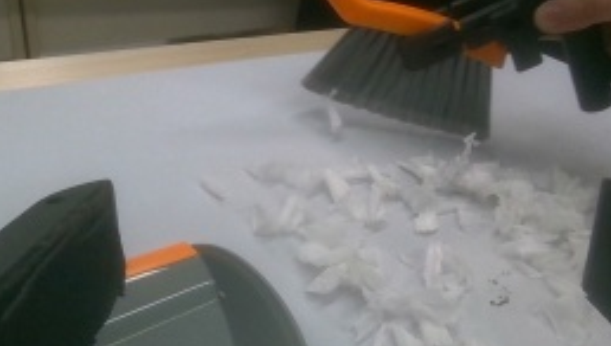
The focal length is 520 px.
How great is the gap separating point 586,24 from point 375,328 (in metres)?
0.212

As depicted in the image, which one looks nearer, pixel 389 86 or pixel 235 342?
pixel 235 342

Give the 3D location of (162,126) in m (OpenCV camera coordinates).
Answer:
(-0.096, -0.031, 0.344)

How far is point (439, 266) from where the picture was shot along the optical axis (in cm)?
26.8

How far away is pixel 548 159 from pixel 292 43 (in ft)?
1.022

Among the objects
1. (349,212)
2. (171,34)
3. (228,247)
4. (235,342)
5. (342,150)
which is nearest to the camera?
(235,342)

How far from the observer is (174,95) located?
15.12 inches

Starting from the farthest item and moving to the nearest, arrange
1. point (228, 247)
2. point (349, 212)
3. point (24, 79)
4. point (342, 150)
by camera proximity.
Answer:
point (24, 79) > point (342, 150) > point (349, 212) > point (228, 247)

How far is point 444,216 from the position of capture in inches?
12.09

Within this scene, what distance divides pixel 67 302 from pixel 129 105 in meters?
0.310

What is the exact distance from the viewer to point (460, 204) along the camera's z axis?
320 mm

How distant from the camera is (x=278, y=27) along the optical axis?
1843 millimetres

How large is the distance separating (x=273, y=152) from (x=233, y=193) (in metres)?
0.054

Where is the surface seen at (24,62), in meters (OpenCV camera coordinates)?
(-0.243, -0.095, 0.439)

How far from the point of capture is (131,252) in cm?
24.2

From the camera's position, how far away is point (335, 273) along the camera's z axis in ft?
0.822

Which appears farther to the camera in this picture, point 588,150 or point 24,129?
point 588,150

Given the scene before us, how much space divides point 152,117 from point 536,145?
29.5 centimetres

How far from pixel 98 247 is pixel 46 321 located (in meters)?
0.017

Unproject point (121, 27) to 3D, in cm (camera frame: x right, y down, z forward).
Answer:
(-54.6, -43.3, 151.4)

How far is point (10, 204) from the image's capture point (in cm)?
25.6

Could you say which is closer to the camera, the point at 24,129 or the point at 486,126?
the point at 24,129

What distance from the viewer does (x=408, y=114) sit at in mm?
374
